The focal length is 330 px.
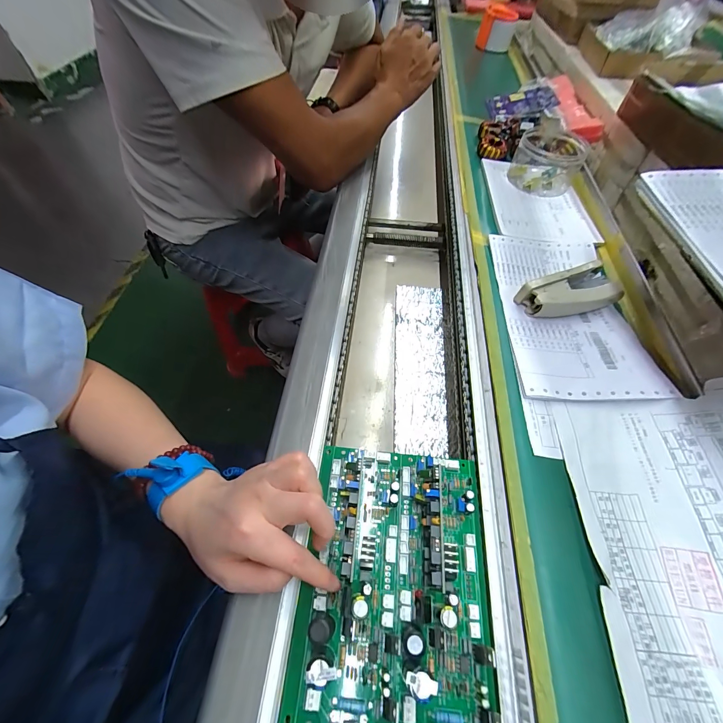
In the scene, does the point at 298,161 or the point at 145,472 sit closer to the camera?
the point at 145,472

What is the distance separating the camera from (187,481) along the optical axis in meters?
0.260

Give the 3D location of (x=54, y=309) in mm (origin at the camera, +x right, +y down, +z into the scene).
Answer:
(-274, -46, 293)

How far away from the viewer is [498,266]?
40.7 cm

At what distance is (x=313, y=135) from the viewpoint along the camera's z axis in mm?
458

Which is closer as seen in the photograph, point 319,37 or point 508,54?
point 319,37

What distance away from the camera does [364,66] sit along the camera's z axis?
621mm

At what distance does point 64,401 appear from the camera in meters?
0.284

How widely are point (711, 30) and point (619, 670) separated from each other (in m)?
1.523

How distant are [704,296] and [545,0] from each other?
1007 millimetres

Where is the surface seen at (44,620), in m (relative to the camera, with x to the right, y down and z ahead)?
(-0.204, 0.166, 0.212)

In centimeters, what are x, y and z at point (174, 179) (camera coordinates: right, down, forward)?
(-34.5, -33.5, 60.8)

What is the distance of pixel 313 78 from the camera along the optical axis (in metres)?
0.498

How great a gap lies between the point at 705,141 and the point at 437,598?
64.5cm

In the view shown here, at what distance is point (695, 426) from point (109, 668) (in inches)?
20.89

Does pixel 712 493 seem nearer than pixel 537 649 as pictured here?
No

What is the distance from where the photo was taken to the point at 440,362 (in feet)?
1.515

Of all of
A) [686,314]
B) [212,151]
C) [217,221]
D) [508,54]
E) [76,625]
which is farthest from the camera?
[508,54]

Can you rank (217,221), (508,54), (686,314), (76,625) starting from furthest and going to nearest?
(508,54)
(217,221)
(686,314)
(76,625)

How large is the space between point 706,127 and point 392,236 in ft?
1.406

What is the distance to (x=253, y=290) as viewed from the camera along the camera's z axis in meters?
0.695

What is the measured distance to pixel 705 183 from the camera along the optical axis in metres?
0.305

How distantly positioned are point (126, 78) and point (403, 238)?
1.489ft
